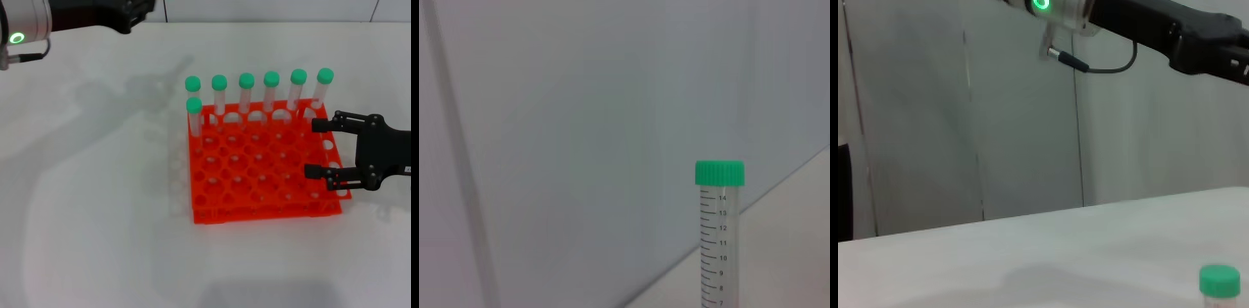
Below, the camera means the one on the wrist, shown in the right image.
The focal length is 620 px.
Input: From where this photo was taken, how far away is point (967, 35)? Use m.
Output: 2.014 meters
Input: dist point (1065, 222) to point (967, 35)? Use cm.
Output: 132.1 centimeters
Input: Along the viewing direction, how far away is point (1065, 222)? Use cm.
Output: 81.6 centimeters
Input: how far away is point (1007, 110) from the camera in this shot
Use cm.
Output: 205.3 centimeters
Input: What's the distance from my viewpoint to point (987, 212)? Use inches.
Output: 84.2 inches
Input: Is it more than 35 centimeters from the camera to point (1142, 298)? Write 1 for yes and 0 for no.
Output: 1
